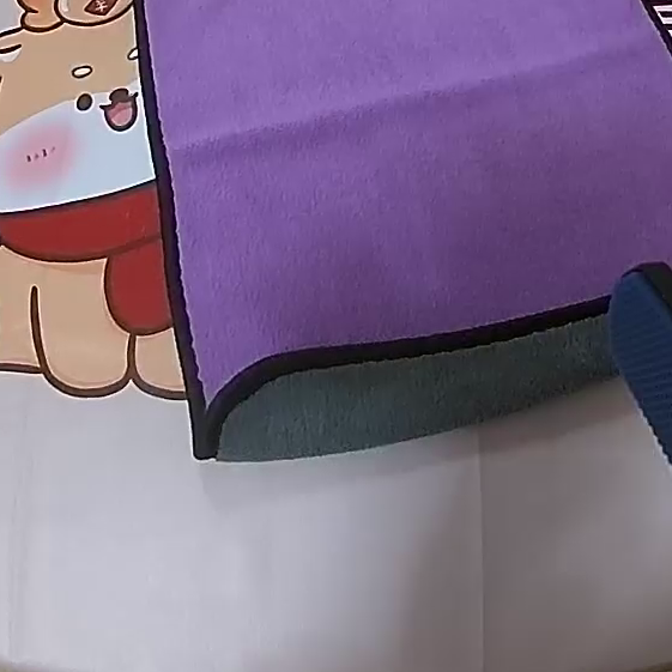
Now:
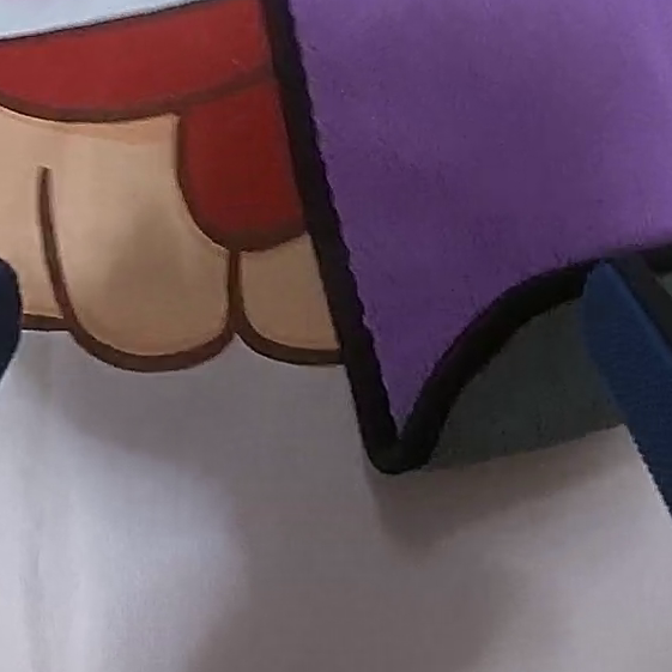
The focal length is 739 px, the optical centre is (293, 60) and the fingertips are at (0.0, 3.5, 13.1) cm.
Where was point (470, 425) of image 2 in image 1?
[241, 437]
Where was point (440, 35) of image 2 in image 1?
[262, 211]
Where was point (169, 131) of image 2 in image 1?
[102, 267]
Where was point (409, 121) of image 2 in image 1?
[234, 264]
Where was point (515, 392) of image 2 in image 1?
[268, 420]
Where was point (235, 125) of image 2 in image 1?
[138, 264]
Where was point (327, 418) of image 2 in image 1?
[178, 429]
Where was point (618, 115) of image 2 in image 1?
[381, 258]
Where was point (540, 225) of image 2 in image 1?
[308, 325]
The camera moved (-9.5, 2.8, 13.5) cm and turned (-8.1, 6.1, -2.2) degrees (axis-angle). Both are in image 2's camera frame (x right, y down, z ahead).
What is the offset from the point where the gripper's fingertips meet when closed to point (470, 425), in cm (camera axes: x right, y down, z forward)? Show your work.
Match in image 1: (241, 437)
Lens distortion: too large to triangulate
Depth by eye: about 14.6 cm
Right of the camera: about 3.9 cm
Down from the camera: about 8.1 cm
From the fingertips = (right, down, depth) - fingertips = (3.9, 8.1, 14.6) - (0.0, 3.5, 13.1) = (3.9, 4.6, 1.5) cm
Between the fingers? no
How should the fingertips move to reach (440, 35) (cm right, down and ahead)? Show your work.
Match in image 1: (262, 211)
Lens distortion: small
With the camera's turn undone = (262, 211) rotated by (8.1, -6.1, 2.2) degrees = (180, 103)
Disparity in x = 180 - 440 = -260 px
Pixels from centre = 180 - 293 = -113 px
Depth = (focal length * move right - pixels from centre * move ahead) / disparity = (739 * (-9.5) - (-113) * 13.5) / (-260) = (-7020.5 - (-1525.5)) / (-260) = -5495 / (-260) = 21.1 cm
Right of the camera = (x - centre x) * depth / focal length = (440 - 293) * 21.1 / 739 = 4.2 cm
Down from the camera = (y - centre y) * depth / focal length = (35 - 60) * 21.1 / 739 = -0.7 cm
From the fingertips = (right, down, depth) - fingertips = (4.2, -0.7, 21.1) - (0.0, 3.5, 13.1) = (4.2, -4.2, 8.0) cm
Between the fingers? no
